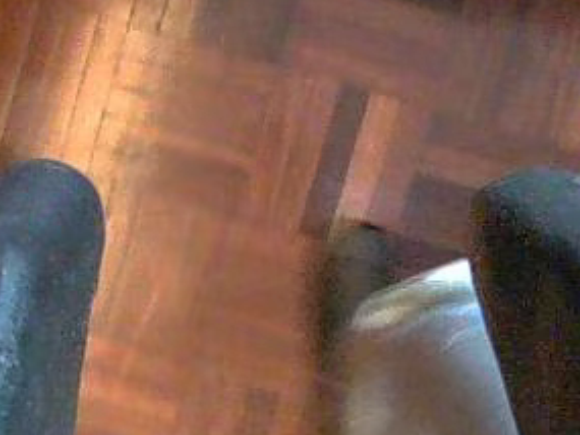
Estimate how far pixel 182,29 lies from pixel 174,413 in the physical scene. [mm] A rough figure will do. ~316 millimeters
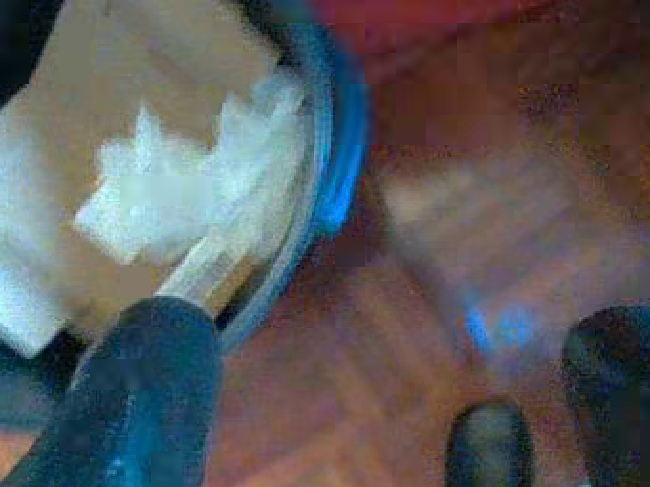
Estimate how far pixel 498,350 lies from pixel 480,216 in the physical scene. [mm] A rough figure will do. ~108 millimeters
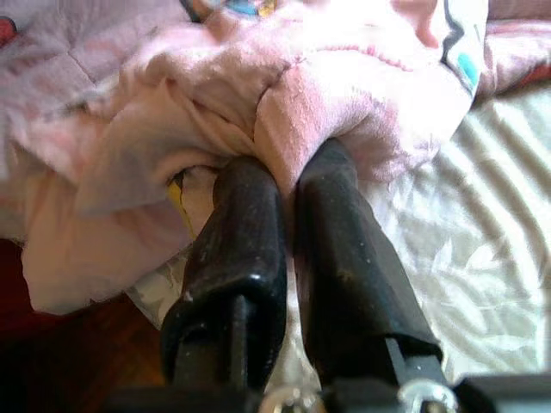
Estimate how far pixel 42,74 lies from pixel 241,91 in the physical scene. [mm] A rough figure will do. ~322 millimeters
